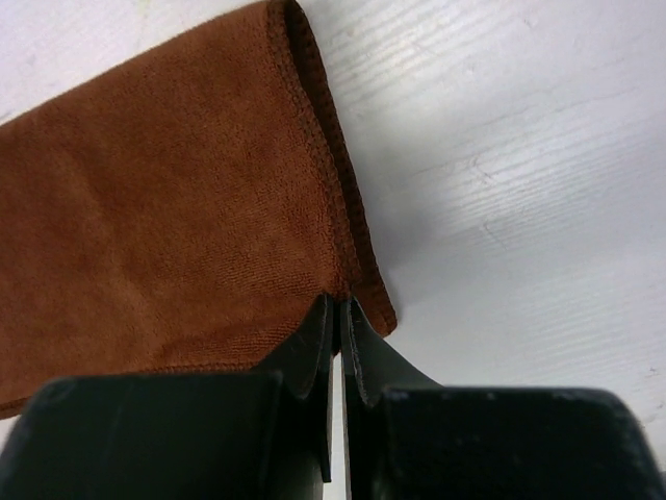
depth order the surface at (196, 325) vs the surface at (366, 123) - farther = the surface at (196, 325)
measured depth of the surface at (215, 254) = 18 cm
the surface at (455, 333) camera depth = 19 cm
the surface at (363, 55) z distance from camera = 15 cm
the surface at (586, 369) camera distance = 18 cm
